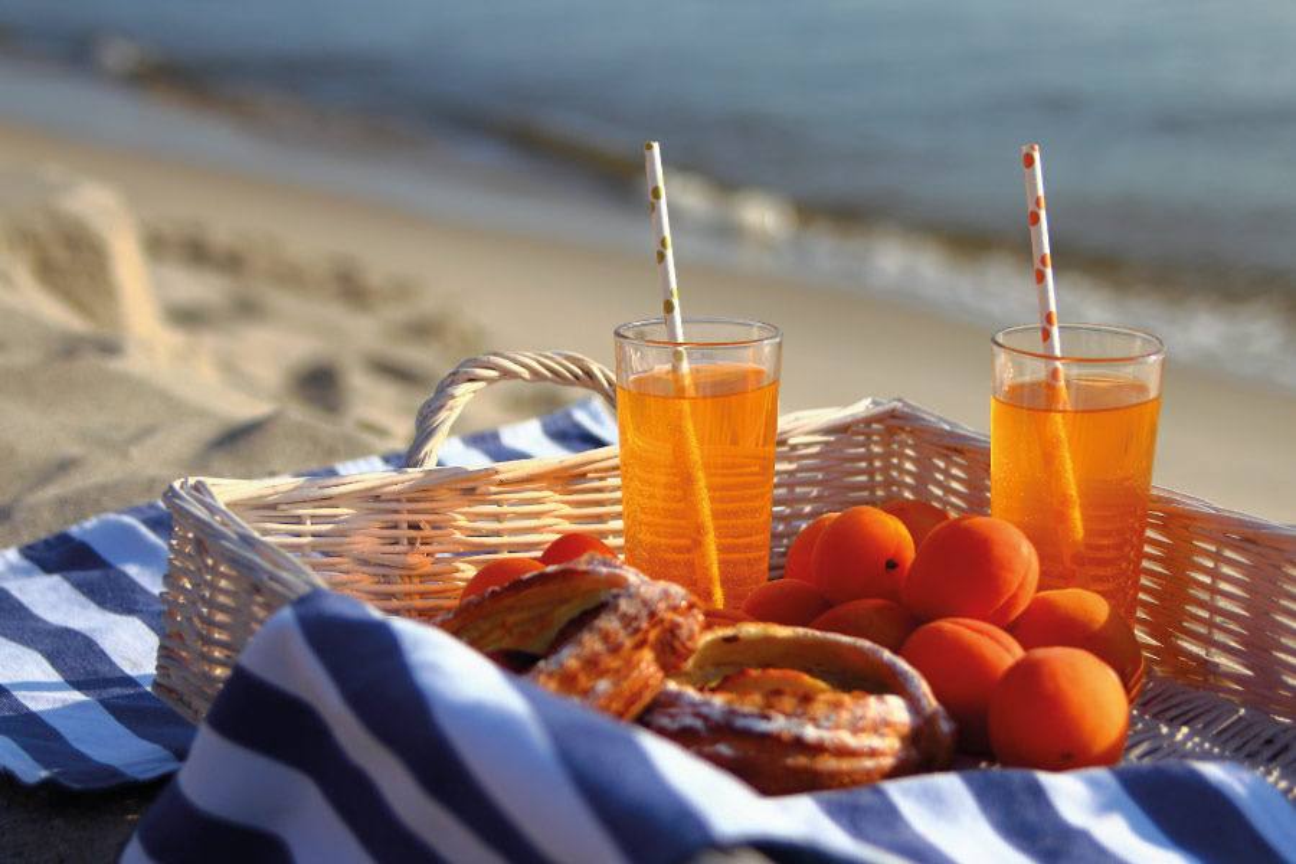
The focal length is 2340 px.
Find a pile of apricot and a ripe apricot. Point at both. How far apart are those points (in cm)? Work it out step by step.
Pile of apricot: at (968, 627), depth ≈ 80.2 cm
Ripe apricot: at (1059, 712), depth ≈ 75.8 cm
Gap in the image plane ≈ 3.4 cm
Depth gap = 80.2 − 75.8 = 4.4 cm
Total distance = √(gap in the image plane² + depth gap²) = √(3.4² + 4.4²) = 5.6 cm
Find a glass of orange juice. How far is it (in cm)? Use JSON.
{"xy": [1077, 451], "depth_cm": 86.7}
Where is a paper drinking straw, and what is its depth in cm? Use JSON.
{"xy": [683, 375], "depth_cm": 87.8}
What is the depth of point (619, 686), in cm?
73.2
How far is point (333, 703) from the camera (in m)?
0.70
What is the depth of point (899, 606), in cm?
84.3
